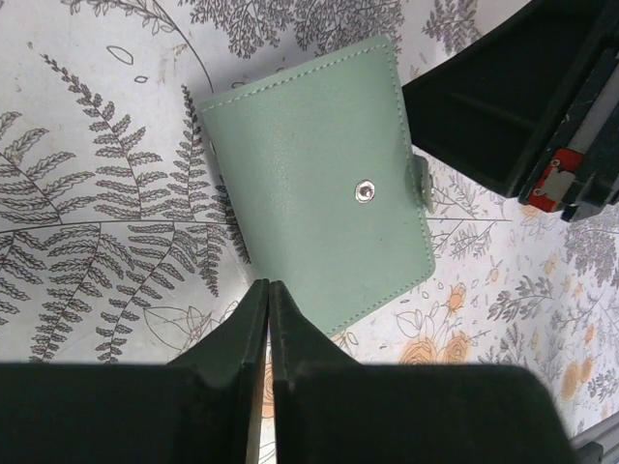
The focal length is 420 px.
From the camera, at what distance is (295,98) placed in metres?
0.146

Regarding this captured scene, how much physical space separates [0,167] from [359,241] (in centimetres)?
12.6

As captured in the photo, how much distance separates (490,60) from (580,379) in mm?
410

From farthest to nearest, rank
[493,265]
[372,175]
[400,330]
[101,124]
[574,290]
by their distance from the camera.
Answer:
[574,290] > [493,265] > [400,330] > [372,175] > [101,124]

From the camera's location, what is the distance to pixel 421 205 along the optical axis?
185 millimetres

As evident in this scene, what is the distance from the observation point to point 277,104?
0.143 meters

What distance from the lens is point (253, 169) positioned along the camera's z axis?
144 millimetres

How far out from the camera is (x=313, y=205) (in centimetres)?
15.8

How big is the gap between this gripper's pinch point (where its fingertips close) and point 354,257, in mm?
42

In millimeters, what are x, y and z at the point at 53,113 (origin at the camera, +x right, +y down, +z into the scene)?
(-76, -35, 118)

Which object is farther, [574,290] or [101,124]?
[574,290]

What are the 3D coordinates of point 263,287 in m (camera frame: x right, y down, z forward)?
(-0.015, 0.018, 0.133)

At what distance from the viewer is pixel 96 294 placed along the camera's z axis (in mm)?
131

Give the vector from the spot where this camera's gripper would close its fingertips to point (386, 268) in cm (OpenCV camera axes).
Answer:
(4.7, -0.5, 3.6)

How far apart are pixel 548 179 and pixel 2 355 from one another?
17.3cm

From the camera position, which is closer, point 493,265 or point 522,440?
point 522,440

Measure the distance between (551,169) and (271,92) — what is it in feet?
0.305

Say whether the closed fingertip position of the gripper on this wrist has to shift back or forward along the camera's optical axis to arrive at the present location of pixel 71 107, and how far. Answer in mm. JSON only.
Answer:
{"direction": "back", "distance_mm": 28}

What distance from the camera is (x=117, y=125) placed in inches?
5.12

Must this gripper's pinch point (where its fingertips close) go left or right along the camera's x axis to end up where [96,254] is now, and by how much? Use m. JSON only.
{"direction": "left", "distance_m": 0.055}

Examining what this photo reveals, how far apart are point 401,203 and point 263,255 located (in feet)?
0.210

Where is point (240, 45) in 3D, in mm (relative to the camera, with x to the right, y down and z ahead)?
(-26, -70, 156)

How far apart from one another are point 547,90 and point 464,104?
2.8 cm

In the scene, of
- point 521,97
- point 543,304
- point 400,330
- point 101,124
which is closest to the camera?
point 101,124

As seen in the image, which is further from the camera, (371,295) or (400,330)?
(400,330)

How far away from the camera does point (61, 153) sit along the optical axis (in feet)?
0.394

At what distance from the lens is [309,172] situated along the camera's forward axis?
0.154 meters
